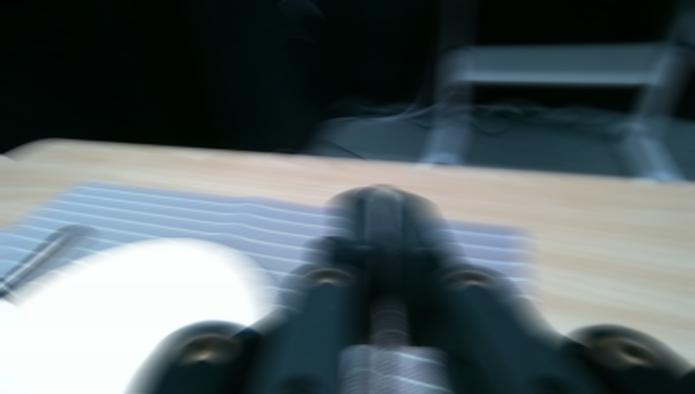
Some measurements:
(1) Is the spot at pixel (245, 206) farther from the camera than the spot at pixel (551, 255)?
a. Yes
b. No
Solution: a.
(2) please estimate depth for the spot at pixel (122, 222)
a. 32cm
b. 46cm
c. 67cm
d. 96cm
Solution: a.
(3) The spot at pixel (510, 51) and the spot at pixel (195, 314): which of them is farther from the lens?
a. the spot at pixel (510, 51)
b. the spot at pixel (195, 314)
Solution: a.
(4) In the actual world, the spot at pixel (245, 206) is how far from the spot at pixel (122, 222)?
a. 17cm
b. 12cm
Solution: b.
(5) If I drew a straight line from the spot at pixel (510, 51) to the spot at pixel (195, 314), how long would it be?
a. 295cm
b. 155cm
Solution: b.
